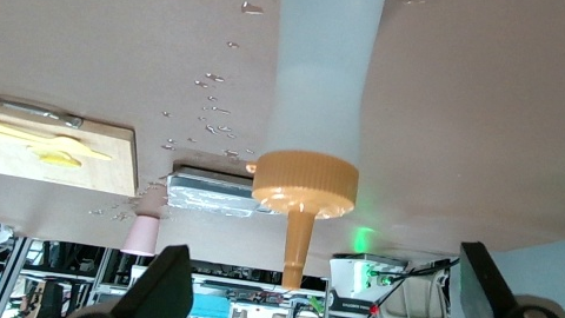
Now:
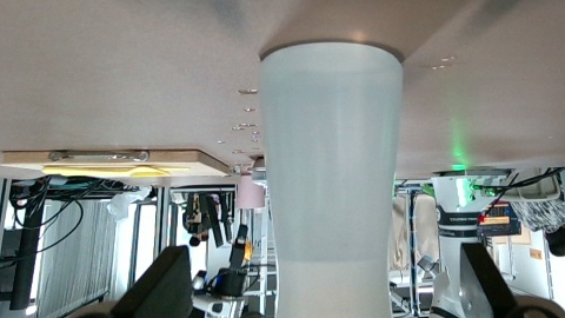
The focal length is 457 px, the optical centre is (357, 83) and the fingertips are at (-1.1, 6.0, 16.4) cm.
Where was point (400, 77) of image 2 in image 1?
[384, 0]
